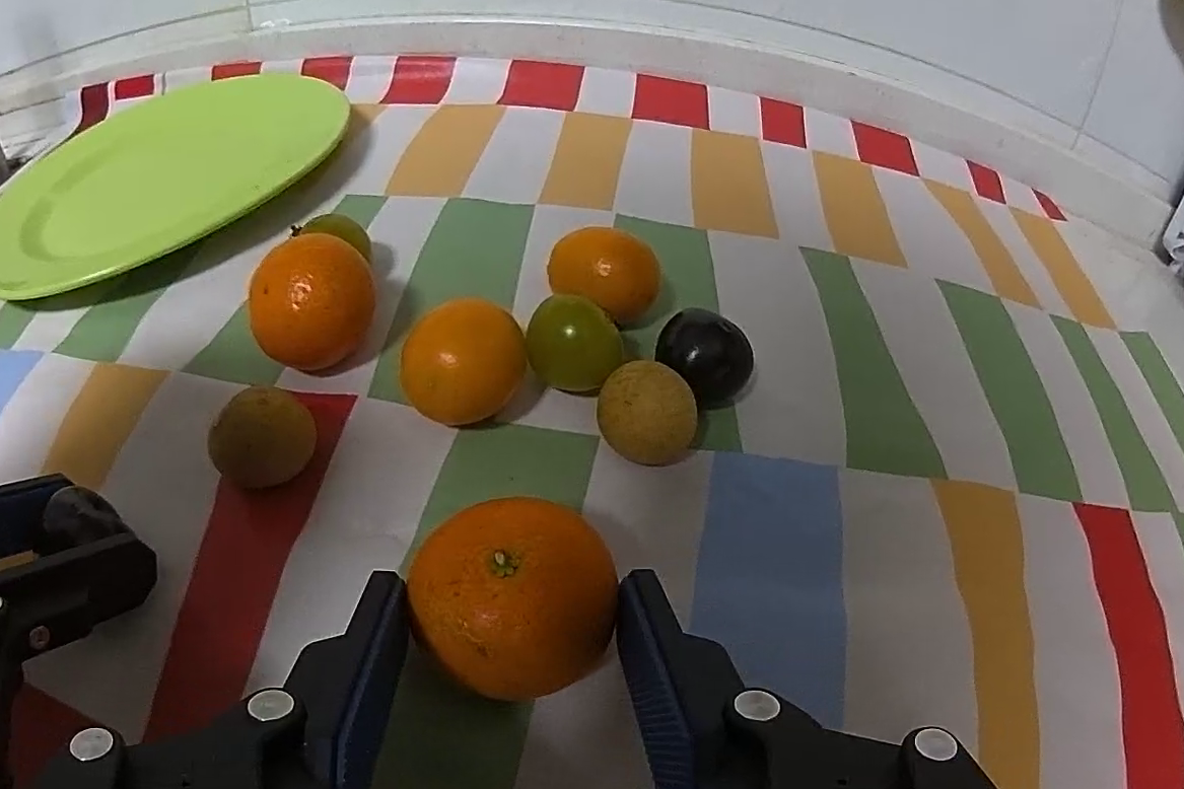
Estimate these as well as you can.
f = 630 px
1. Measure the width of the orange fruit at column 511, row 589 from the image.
3.9 cm
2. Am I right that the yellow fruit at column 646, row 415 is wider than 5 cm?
no
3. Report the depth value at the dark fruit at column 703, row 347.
16.4 cm
